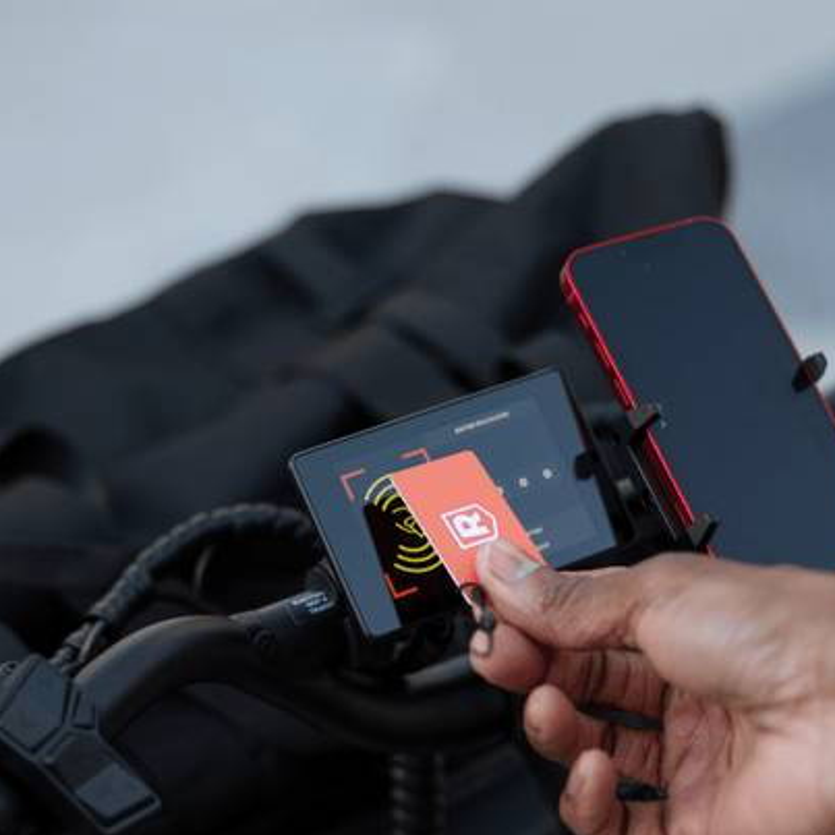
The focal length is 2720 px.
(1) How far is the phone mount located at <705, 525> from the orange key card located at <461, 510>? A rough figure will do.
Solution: A straight line from the phone mount located at <705, 525> to the orange key card located at <461, 510> would be 3 inches long.
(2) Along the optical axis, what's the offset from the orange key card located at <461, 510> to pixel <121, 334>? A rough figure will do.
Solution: The depth gap between the orange key card located at <461, 510> and the farther pixel <121, 334> is 19 inches.
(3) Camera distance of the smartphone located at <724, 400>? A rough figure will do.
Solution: The smartphone located at <724, 400> has a depth from the camera of 40 inches.
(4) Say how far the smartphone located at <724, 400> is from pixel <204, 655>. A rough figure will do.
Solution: Straight-line distance, the smartphone located at <724, 400> to pixel <204, 655>: 9 inches.
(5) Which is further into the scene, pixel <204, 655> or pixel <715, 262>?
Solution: Of pixel <204, 655> and pixel <715, 262>, the one sitting further away is pixel <715, 262>.
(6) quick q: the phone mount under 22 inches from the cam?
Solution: No
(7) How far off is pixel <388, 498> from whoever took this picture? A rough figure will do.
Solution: Measured from the camera, pixel <388, 498> is 38 inches away.
